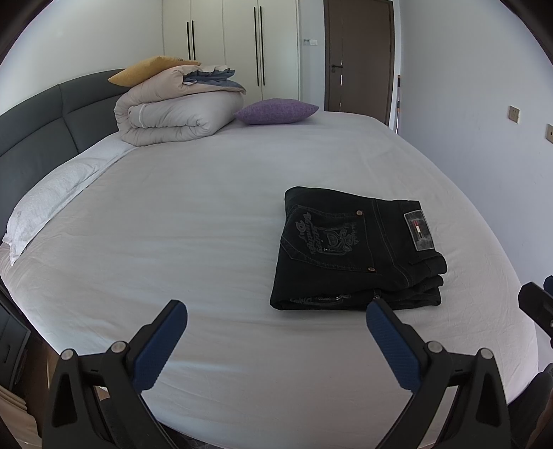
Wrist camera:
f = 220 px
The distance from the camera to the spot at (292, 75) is 90.7in.
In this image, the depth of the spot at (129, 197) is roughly 24.2in.
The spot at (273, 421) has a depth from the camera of 6.6in.
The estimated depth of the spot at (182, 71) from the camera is 35.0in.
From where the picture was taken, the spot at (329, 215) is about 15.0in away.
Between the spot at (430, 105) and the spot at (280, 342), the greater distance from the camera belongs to the spot at (430, 105).
